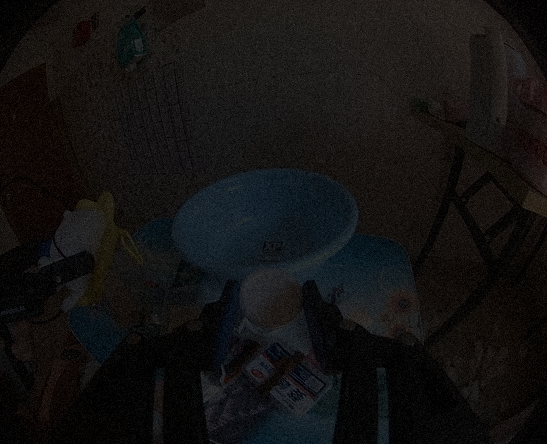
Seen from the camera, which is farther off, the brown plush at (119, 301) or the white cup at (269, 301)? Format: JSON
{"answer": "brown plush"}
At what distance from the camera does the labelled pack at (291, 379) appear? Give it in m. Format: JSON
{"answer_m": 0.159}
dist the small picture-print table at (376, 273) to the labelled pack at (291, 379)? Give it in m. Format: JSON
{"answer_m": 0.199}
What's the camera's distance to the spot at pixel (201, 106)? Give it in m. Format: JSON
{"answer_m": 0.743}
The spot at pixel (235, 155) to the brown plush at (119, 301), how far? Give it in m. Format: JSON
{"answer_m": 0.762}
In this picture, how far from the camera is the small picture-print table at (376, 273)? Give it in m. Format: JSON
{"answer_m": 0.281}
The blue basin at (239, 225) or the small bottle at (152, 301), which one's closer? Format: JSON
{"answer": "small bottle"}
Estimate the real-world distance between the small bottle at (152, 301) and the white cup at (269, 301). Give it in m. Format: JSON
{"answer_m": 0.209}
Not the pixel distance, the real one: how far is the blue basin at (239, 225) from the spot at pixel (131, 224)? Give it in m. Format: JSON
{"answer_m": 1.560}
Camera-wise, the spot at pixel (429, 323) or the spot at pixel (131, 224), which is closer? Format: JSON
{"answer": "spot at pixel (429, 323)"}
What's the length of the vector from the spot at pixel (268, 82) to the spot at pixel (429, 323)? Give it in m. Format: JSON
{"answer_m": 1.161}
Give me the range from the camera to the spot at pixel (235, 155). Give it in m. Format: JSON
{"answer_m": 0.856}
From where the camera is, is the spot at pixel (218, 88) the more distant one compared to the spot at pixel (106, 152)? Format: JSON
{"answer": false}
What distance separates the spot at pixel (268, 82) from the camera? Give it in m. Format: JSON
{"answer_m": 0.615}
